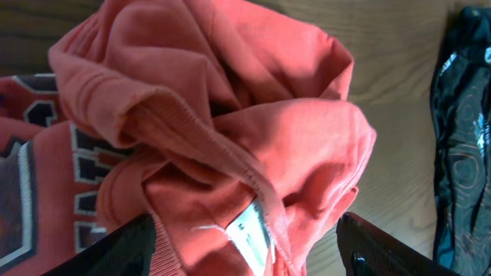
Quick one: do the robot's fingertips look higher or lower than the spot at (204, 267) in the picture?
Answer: In the picture, the robot's fingertips appear higher than the spot at (204, 267).
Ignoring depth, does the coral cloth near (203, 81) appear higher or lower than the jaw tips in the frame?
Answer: The coral cloth near (203, 81) is higher in the frame.
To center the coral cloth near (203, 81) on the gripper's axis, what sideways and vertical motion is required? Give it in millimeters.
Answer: Move 18 millimeters to the left and 47 millimeters up.
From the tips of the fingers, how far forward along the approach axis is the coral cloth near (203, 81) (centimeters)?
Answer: Looks like 3.6 centimeters.
